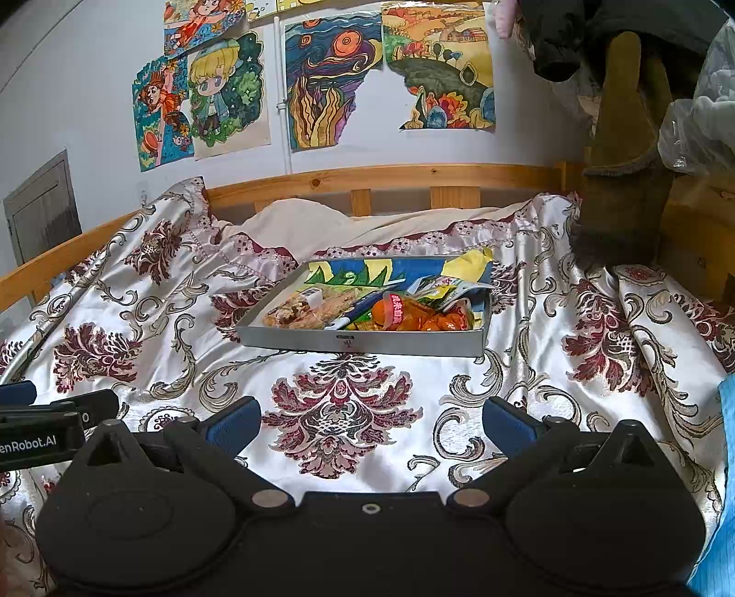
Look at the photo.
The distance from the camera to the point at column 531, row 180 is 70.1 cm.
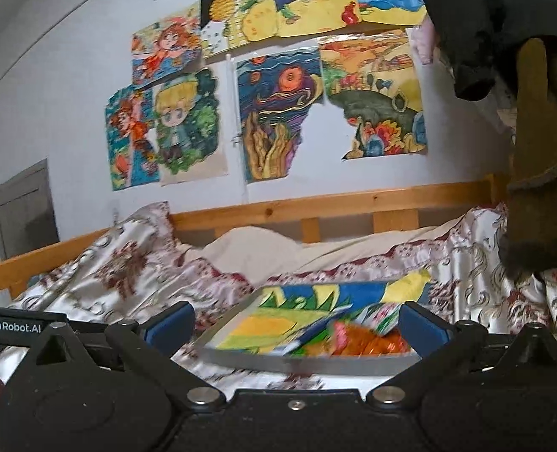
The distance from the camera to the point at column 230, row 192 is 94.8 cm.
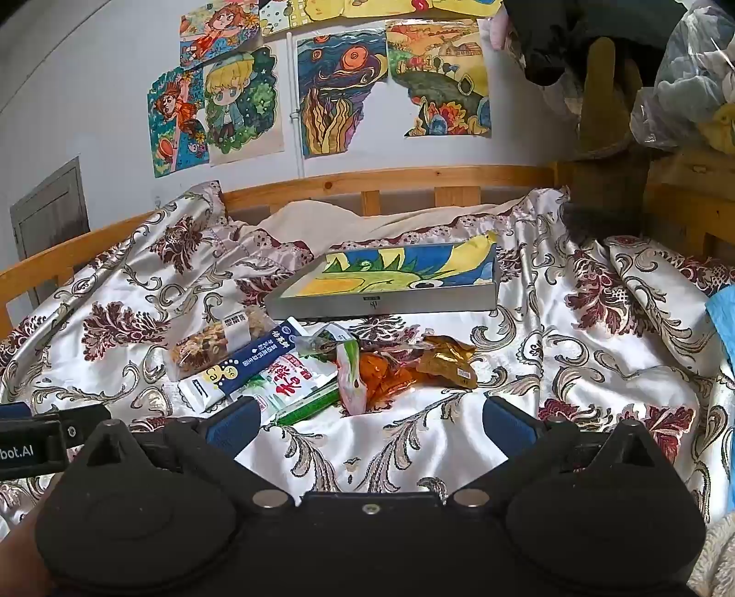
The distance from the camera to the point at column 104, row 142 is 89.8 cm.
